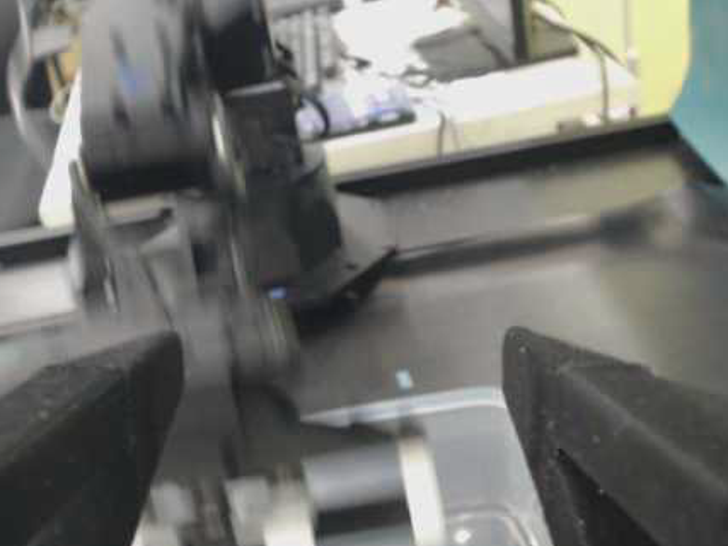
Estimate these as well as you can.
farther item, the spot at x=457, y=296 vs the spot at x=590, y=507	spot at x=457, y=296
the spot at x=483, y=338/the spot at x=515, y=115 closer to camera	spot at x=483, y=338
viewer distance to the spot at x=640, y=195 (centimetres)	83.5
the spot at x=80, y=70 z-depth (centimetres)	37.8
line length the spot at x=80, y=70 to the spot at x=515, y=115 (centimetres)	81.0
